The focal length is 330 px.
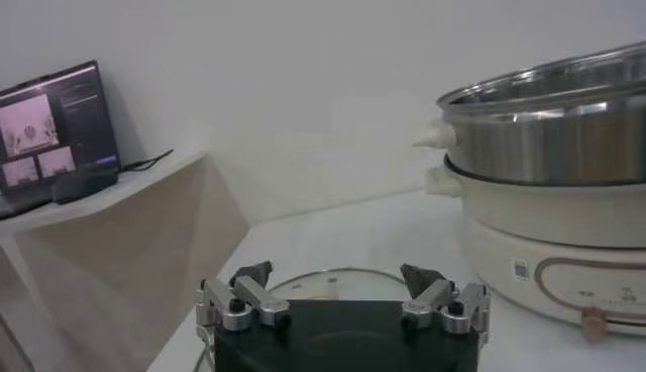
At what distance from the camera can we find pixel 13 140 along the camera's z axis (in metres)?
0.799

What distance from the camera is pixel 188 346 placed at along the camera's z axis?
1.485 ft

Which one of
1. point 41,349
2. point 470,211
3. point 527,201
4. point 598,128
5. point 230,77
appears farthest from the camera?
point 41,349

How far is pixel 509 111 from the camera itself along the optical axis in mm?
277

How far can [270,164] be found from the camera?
779mm

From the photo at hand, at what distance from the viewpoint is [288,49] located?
69.8 centimetres

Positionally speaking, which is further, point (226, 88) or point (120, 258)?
point (120, 258)

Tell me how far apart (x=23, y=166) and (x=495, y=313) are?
103.9 centimetres

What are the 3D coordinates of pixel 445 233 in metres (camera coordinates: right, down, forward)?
(0.195, 0.073, 0.534)

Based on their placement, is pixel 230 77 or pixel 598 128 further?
pixel 230 77

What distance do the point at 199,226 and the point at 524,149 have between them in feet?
2.533

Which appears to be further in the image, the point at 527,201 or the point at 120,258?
the point at 120,258

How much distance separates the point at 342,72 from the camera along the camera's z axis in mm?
696

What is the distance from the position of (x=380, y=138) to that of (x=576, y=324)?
0.488 m

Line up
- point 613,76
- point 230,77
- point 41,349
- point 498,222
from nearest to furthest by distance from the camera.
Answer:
1. point 498,222
2. point 613,76
3. point 230,77
4. point 41,349

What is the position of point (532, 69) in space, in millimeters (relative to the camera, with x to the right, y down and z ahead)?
(285, -162, 451)

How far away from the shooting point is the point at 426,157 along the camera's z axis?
0.723 meters

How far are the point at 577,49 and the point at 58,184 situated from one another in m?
0.947

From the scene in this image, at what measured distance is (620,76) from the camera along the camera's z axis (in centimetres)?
41.2

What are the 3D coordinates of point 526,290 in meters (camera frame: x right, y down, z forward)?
(0.204, 0.104, 0.332)

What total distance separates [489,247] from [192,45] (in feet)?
2.306

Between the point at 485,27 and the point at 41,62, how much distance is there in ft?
3.271

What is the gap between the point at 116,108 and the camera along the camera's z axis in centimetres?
79.4
